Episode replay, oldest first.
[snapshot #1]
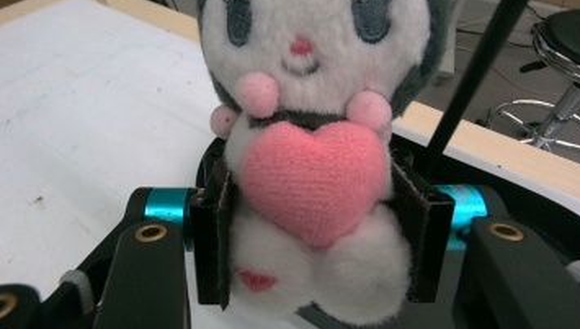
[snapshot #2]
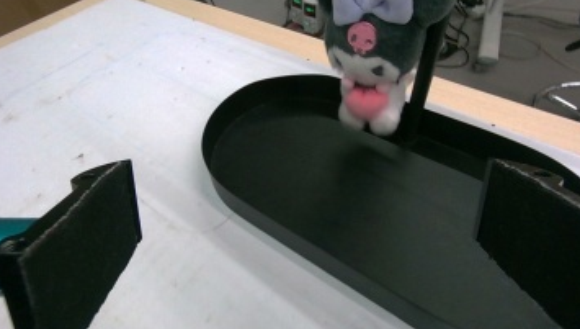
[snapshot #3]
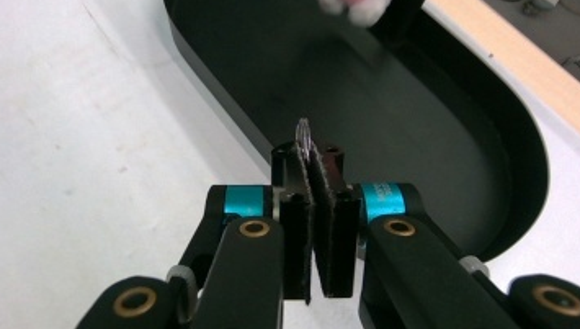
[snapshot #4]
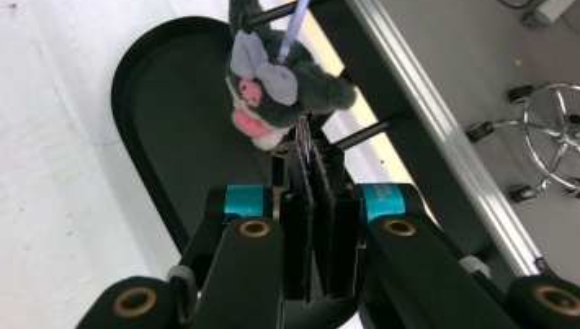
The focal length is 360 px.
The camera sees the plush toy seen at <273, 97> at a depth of 8.1 inches.
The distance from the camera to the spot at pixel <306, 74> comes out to 7.6 inches.
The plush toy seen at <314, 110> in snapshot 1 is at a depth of 3.1 inches.
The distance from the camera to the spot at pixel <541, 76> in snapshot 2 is 55.1 inches.
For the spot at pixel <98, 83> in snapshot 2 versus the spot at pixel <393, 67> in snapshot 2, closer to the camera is the spot at pixel <393, 67> in snapshot 2.
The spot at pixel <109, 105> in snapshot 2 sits 14.8 inches from the camera.
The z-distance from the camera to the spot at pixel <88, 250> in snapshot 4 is 11.3 inches.
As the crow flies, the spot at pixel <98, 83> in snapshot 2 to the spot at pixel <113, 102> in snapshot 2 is 1.8 inches.
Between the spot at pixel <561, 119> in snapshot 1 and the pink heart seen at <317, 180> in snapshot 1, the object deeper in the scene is the spot at pixel <561, 119> in snapshot 1.
